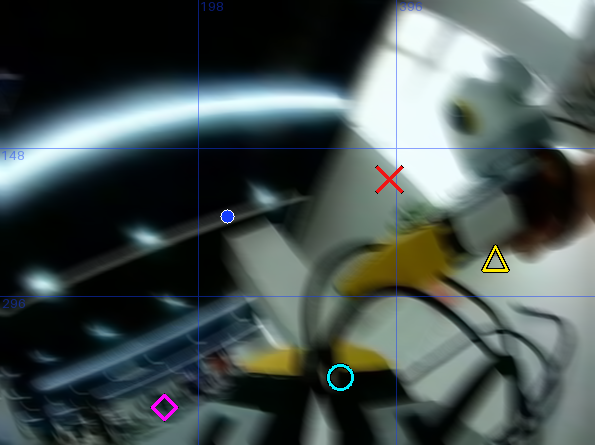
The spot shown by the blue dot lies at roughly 3.0 m from the camera.
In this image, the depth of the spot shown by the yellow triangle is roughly 0.4 m.
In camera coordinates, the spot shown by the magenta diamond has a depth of 3.4 m.
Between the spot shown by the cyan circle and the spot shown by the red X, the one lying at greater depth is the spot shown by the red X.
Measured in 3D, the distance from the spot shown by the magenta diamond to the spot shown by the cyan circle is 5.7 m.
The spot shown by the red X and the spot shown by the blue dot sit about 2.0 m from each other.
